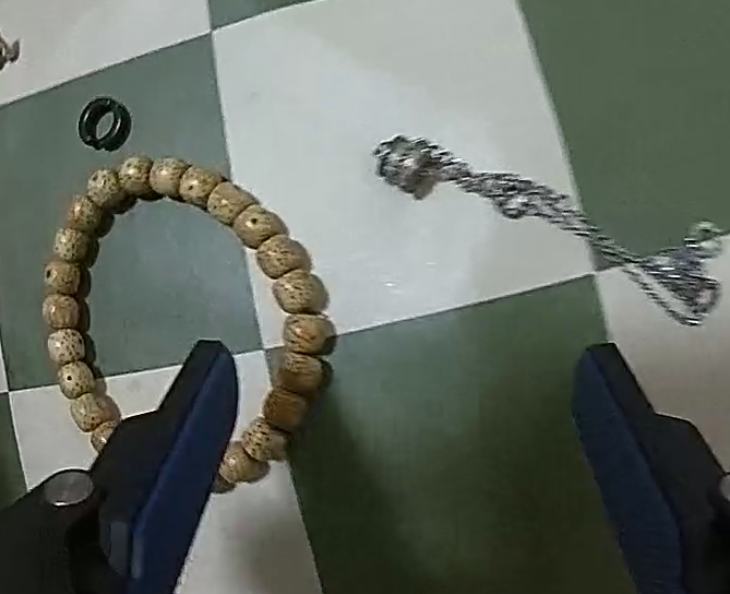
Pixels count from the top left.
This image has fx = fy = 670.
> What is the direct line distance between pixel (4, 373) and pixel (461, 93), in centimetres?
Approx. 14.1 cm.
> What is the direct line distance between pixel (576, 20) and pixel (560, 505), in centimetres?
Approx. 11.3 cm.
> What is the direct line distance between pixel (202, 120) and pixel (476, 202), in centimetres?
Approx. 7.0 cm.
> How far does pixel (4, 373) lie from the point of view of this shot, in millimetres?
Approx. 166 mm.
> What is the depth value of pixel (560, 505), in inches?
Approx. 5.6 in.
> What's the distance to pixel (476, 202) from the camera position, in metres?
Approx. 0.148 m.
